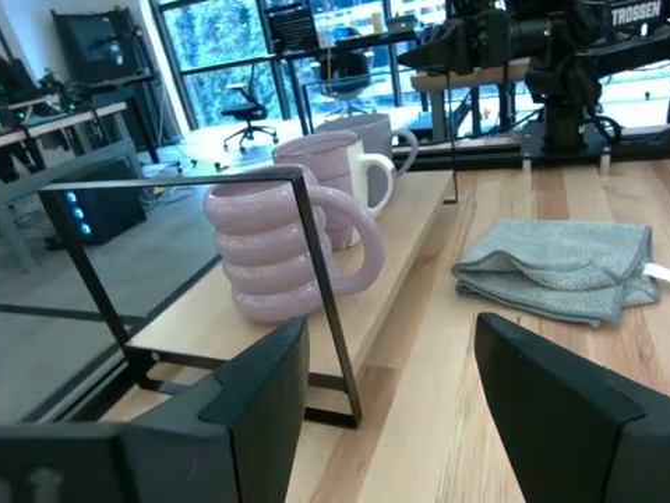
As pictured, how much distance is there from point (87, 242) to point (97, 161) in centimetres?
62.0

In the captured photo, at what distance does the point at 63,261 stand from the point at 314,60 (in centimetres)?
269.5

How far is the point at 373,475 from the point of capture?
0.897 ft

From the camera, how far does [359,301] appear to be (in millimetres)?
366

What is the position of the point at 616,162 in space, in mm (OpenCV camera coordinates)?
(413, -130, 647)

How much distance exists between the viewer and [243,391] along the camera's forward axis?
68 mm

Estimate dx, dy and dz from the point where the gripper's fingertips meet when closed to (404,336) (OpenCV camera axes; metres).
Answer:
(0.046, 0.052, 0.278)

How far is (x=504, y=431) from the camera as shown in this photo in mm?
89

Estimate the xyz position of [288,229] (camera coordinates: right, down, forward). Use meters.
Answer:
(-0.032, -0.015, 0.315)

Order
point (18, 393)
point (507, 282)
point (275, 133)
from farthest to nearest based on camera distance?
point (275, 133), point (18, 393), point (507, 282)

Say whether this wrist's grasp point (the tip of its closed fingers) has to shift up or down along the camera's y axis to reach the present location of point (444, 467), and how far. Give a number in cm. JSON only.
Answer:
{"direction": "down", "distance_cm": 11.0}

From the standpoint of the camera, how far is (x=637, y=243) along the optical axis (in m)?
0.414

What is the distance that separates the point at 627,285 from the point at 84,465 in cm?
43.2

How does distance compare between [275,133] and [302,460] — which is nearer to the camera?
[302,460]

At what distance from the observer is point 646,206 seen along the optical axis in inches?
20.30

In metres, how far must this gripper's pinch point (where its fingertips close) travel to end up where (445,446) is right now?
0.209

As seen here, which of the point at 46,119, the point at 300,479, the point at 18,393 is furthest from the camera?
the point at 46,119

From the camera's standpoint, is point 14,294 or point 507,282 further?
point 14,294

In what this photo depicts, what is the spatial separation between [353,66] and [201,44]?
160.4 centimetres

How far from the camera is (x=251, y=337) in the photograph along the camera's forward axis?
348 millimetres

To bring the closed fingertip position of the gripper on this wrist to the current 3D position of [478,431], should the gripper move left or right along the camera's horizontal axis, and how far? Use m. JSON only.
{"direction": "right", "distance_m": 0.079}

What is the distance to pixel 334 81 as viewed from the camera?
4305 millimetres

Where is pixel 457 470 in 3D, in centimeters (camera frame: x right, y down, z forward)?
(7.3, 13.0, 26.5)

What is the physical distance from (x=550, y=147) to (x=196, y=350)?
605 millimetres

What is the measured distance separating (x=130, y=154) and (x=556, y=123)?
137.40 inches

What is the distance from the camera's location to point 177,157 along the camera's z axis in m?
4.401

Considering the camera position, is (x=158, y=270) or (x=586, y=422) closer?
(x=586, y=422)
